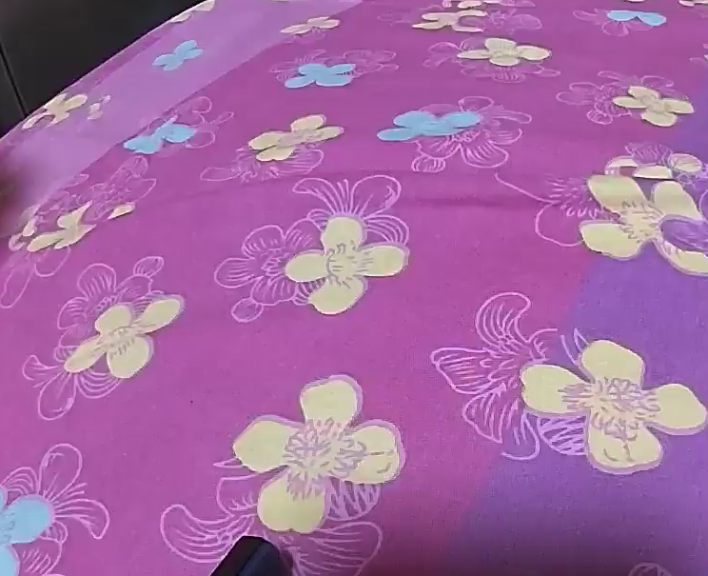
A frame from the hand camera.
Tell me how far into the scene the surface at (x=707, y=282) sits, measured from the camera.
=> 150 millimetres.
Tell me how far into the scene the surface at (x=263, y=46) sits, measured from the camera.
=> 354 millimetres.
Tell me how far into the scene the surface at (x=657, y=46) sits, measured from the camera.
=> 287 millimetres.
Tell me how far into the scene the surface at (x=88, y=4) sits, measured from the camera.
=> 878 millimetres.
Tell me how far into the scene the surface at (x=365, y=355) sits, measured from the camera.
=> 154 millimetres.
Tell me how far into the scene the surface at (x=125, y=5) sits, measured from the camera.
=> 941 millimetres.
